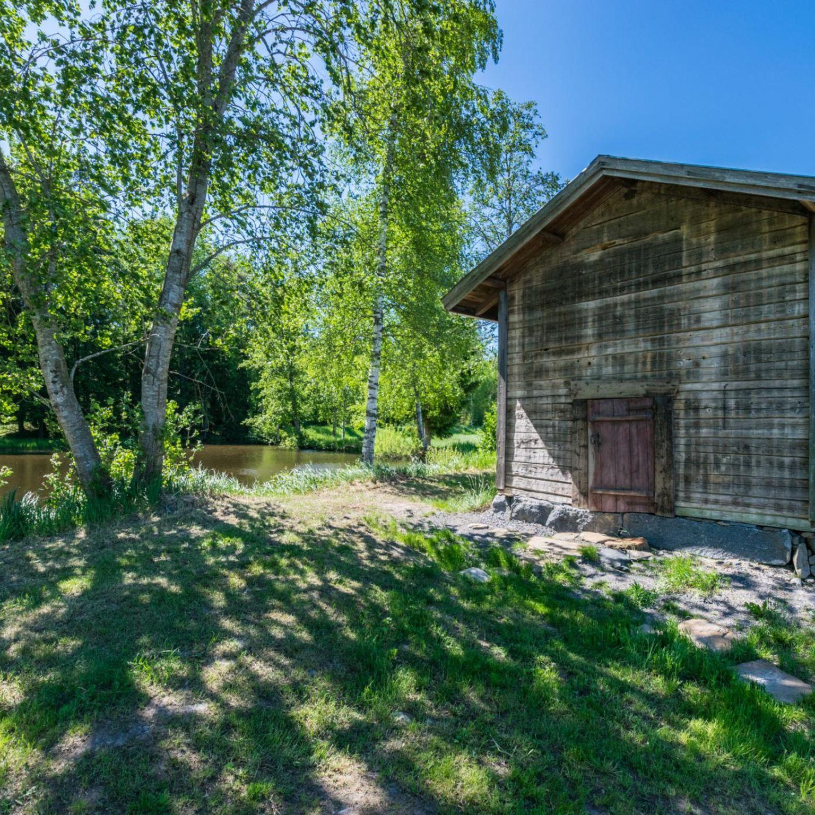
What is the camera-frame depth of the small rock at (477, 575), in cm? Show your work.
Edge pixels: (460, 571), (491, 577)
Real size across the view ≈ 34.9 cm
Size in the image = √((491 − 460)² + (577 − 571)²) = 32 px
Focal length ≈ 480 px
Distance from the camera = focal length × real size / size in the image = 480 × 34.9 / 32 = 523.5 cm
